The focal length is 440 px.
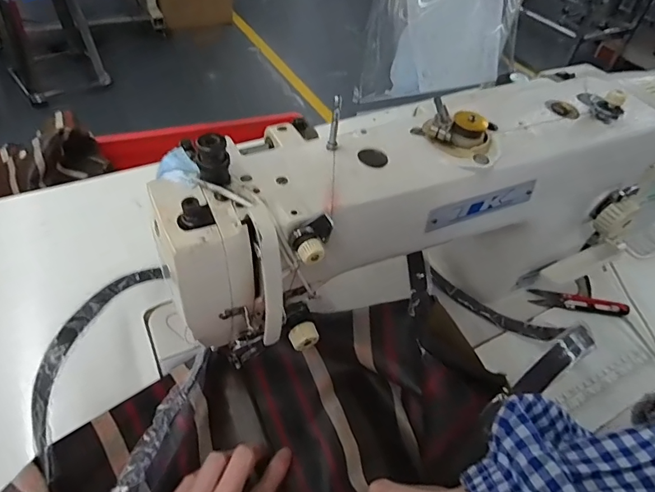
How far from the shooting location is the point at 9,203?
574mm

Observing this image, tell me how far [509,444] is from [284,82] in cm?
231.7

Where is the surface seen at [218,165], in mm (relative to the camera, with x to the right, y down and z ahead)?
(-66, -48, 258)

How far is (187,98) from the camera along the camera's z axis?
2386 millimetres

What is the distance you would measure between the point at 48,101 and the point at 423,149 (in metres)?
2.20

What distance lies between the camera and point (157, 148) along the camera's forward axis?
3.745ft

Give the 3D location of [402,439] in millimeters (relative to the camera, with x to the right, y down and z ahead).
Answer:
(62, 158, 379)

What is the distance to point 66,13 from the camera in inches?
82.61

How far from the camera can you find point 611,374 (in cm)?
47.6

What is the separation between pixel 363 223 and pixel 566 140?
216 millimetres

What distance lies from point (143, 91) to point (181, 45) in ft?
1.31

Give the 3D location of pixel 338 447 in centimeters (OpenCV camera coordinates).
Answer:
(0.9, 16.8, 38.4)

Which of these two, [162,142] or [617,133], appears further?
[162,142]

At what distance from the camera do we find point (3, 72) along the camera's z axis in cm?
212.6

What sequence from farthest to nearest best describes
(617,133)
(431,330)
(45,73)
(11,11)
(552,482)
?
(45,73)
(11,11)
(617,133)
(431,330)
(552,482)

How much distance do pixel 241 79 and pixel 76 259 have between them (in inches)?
80.02

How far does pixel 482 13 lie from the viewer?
65.7cm

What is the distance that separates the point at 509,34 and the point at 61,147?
36.99 inches

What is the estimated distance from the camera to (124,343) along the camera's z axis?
1.424 ft

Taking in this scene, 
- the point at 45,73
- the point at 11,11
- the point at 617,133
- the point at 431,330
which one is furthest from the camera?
the point at 45,73

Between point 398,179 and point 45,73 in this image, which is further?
point 45,73

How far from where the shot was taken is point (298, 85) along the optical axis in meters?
2.31

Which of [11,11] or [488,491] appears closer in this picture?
[488,491]
